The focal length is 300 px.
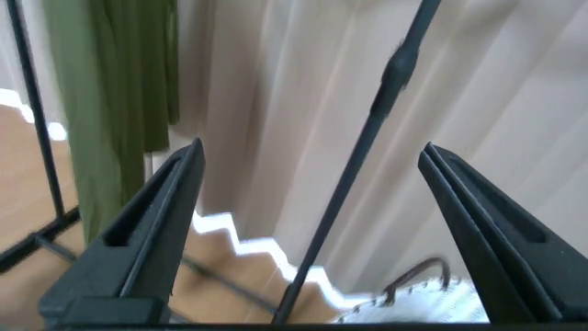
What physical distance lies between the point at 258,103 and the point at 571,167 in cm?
65.7

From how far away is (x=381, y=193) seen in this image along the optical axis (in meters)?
0.746

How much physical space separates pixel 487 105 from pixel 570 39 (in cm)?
14.2

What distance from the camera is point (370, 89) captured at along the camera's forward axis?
2.003 feet

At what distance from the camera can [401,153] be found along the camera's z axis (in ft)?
2.196

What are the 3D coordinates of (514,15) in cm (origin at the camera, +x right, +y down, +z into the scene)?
(35.5, -23.6, 47.1)

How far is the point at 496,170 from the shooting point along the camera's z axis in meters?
0.628

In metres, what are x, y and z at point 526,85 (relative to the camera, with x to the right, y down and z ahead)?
(0.414, -0.139, 0.522)

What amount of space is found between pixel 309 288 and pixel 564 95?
79.6 cm

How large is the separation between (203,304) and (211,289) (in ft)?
0.156

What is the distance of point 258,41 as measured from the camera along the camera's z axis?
61.8 centimetres

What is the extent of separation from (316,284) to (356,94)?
63.4cm

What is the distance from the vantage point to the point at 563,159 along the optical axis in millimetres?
577

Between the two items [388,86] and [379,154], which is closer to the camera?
[388,86]

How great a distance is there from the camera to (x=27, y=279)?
76.3 centimetres

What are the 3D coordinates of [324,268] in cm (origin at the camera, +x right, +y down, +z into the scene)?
(10.7, 33.5, 96.0)

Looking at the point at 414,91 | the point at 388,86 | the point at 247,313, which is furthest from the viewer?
the point at 247,313

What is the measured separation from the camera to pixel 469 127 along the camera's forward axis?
23.38 inches

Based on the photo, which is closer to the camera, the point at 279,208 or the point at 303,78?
the point at 303,78

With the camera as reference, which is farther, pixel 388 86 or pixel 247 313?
pixel 247 313

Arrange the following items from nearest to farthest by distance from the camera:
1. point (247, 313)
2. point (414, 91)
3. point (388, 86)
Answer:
point (388, 86), point (414, 91), point (247, 313)

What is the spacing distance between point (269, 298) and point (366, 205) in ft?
1.291

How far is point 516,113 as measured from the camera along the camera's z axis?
554 mm
